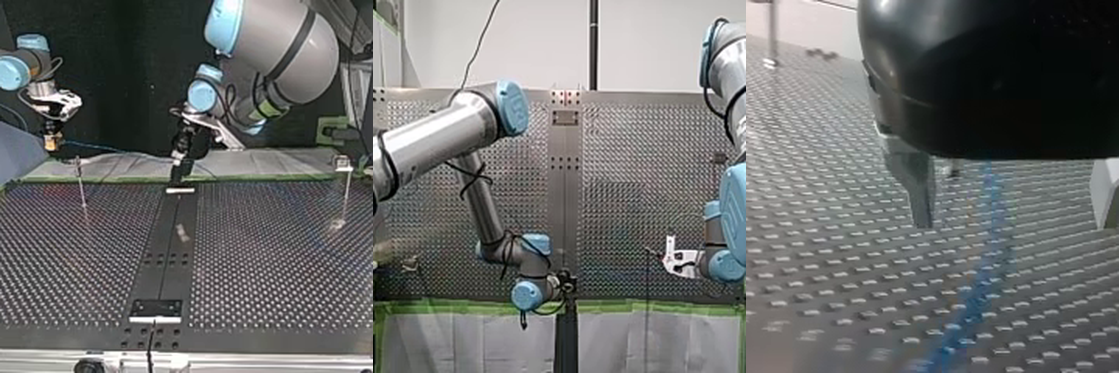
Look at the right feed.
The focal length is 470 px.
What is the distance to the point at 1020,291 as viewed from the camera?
1.067 feet

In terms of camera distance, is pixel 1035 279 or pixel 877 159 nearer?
pixel 1035 279

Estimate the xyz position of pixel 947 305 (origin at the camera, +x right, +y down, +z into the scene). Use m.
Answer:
(0.009, 0.076, 0.302)

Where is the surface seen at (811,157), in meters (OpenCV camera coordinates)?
(-0.117, -0.028, 0.479)

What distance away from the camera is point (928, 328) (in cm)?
28.1

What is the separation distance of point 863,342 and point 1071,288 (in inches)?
6.20

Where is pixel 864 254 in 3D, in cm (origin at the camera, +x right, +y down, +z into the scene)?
(-4.8, 4.8, 34.0)

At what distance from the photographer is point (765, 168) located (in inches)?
17.45

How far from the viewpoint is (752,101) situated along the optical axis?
599mm

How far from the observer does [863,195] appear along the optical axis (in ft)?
1.39

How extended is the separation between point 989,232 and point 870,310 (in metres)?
0.14

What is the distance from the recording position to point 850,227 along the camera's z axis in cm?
37.2

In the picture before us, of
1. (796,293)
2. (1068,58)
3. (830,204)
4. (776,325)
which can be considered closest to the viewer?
(1068,58)

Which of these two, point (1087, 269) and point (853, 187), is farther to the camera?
point (853, 187)

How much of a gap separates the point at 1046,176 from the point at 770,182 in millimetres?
289

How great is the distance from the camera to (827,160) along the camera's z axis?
477mm

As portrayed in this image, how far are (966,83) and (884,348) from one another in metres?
0.21

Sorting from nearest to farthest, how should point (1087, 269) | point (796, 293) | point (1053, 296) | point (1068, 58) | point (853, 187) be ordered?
point (1068, 58), point (796, 293), point (1053, 296), point (1087, 269), point (853, 187)

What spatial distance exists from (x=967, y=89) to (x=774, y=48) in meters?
0.75

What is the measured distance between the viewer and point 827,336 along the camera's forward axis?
10.44 inches

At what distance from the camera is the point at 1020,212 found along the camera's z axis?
1.434ft

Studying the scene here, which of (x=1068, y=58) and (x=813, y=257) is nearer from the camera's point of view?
(x=1068, y=58)

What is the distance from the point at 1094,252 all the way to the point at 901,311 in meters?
0.18
